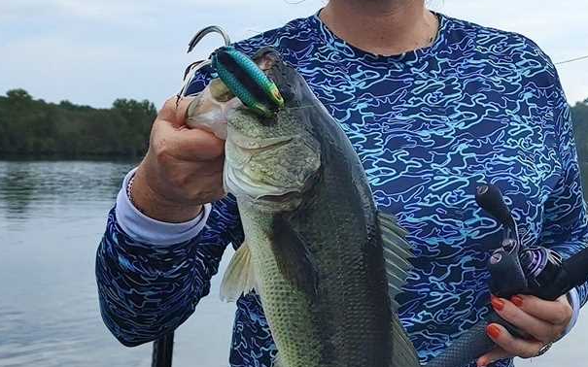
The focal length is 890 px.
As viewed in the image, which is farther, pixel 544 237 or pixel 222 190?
pixel 544 237

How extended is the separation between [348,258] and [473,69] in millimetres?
874

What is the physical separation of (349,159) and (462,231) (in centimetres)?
52

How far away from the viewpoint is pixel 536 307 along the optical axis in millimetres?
2302

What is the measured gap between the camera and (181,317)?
2492mm

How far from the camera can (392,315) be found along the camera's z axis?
6.96ft

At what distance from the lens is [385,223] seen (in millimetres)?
2119

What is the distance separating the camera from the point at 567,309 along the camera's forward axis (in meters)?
2.35

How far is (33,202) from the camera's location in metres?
51.4

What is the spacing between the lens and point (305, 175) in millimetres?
1978

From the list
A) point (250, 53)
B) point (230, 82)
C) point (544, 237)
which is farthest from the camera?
point (544, 237)

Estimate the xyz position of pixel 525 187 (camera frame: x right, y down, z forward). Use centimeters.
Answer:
(65, 1, 247)

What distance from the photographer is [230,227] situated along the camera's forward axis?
2.43 metres

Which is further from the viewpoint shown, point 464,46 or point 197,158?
point 464,46

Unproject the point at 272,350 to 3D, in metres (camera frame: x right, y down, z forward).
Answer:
(-0.05, 0.44, 2.36)

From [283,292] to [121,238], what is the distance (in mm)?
426

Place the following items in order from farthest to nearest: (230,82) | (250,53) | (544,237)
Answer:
(544,237) > (250,53) > (230,82)

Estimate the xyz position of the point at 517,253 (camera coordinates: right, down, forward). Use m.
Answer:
(0.59, 0.18, 2.30)

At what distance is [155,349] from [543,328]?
6.73 feet

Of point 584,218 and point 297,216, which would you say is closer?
point 297,216

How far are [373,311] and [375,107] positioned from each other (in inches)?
26.3

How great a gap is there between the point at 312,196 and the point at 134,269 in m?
0.52

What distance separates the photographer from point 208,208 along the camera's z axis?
89.4 inches
